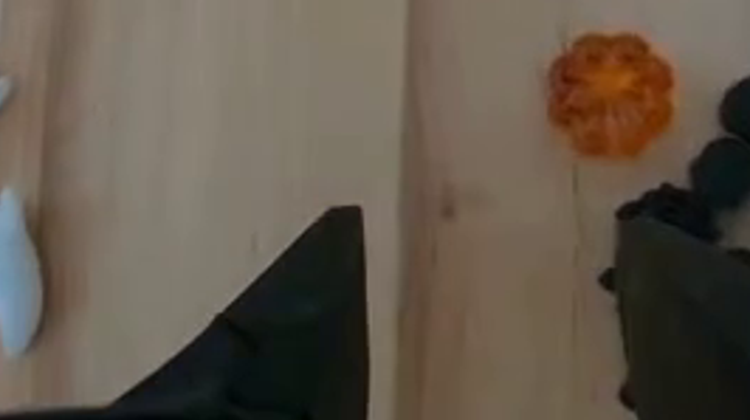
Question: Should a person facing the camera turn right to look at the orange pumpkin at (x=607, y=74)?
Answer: no

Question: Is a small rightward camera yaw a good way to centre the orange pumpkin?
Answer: yes

